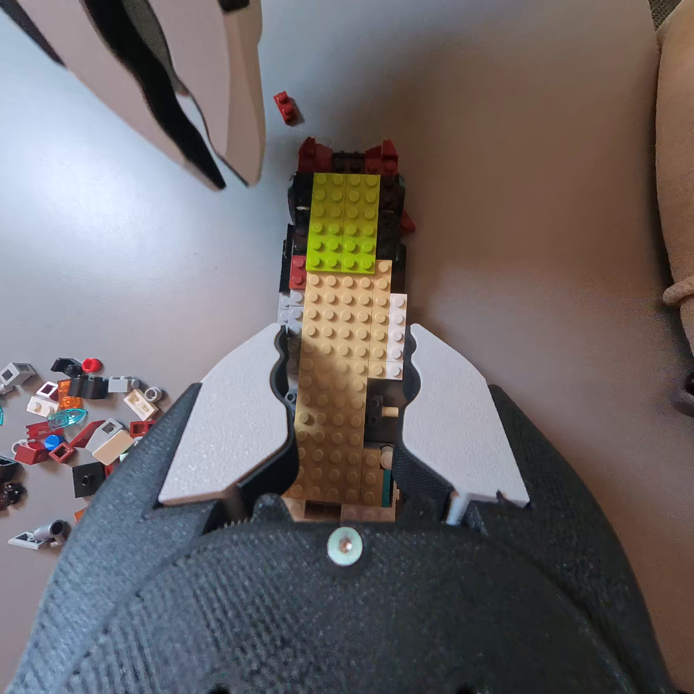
- the small dark red brick located at (287, 108) camera range: 16.4 centimetres
- depth reading for the smooth grey worktop located at (112, 232): 16.8 centimetres
- the long brick model located at (345, 319) observed depth: 13.6 centimetres
- farther of the lime green plate located at (343, 221) and the spot at pixel (259, 609): the lime green plate located at (343, 221)
